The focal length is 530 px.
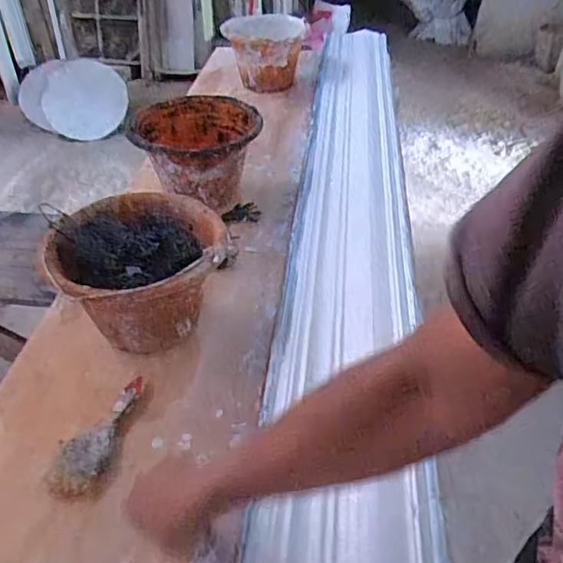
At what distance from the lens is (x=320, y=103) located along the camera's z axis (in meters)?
1.384

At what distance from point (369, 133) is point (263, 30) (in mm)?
571

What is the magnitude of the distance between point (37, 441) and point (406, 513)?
465mm

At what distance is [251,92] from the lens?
5.167 feet

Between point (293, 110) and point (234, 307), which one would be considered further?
point (293, 110)

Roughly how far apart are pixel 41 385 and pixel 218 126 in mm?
633

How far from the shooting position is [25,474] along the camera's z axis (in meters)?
0.644

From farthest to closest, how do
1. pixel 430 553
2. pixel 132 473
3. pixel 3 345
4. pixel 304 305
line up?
pixel 3 345
pixel 304 305
pixel 132 473
pixel 430 553

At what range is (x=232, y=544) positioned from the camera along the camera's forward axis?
570 mm

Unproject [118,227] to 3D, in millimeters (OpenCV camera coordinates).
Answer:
(-239, -79, 779)

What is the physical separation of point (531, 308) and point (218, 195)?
871mm

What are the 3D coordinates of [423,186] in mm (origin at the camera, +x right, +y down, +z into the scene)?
(748, -502, 2793)

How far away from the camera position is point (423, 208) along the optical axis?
2588 millimetres

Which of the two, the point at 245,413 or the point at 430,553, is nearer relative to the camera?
the point at 430,553

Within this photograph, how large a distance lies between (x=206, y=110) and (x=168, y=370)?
0.598m

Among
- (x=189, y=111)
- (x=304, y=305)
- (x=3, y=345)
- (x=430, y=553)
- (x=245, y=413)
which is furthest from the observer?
(x=3, y=345)

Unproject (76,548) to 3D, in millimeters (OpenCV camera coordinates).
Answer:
(-225, 293, 582)

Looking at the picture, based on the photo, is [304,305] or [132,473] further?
[304,305]

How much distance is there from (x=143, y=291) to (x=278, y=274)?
1.081ft

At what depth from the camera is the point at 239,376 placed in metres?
0.765

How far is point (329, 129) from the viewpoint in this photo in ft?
4.145

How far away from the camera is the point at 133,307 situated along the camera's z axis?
2.344 feet

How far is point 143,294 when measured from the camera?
671mm
